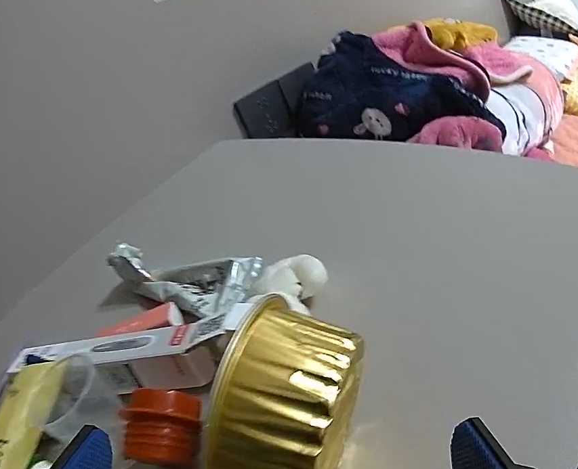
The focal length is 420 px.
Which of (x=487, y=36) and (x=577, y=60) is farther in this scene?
(x=577, y=60)

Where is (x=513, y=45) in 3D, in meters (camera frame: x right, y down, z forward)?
(0.778, -0.705, 1.215)

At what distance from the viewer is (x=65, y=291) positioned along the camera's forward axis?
1.240 ft

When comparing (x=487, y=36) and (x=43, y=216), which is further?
(x=487, y=36)

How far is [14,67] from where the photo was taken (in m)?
0.358

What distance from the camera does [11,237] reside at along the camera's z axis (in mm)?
391

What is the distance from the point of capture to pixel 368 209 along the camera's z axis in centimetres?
30.2

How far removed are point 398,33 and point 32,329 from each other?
0.611 meters

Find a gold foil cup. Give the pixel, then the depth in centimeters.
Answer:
(286,409), 11.0 centimeters

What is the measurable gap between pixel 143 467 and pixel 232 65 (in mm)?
526

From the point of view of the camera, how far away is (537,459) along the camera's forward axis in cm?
12.3

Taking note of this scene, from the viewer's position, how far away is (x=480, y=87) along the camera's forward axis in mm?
499

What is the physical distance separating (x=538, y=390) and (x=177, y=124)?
19.64 inches

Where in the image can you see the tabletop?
(415, 233)

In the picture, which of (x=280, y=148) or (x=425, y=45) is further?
(x=425, y=45)

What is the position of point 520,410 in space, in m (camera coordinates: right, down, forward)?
(0.098, 0.069, 0.144)

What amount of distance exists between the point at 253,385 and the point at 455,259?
0.532 ft

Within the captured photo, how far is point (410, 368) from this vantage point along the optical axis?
181 millimetres

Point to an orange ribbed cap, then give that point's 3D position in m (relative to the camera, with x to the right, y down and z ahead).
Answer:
[160, 426], at (-0.056, 0.082, 0.160)

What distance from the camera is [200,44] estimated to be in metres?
0.521
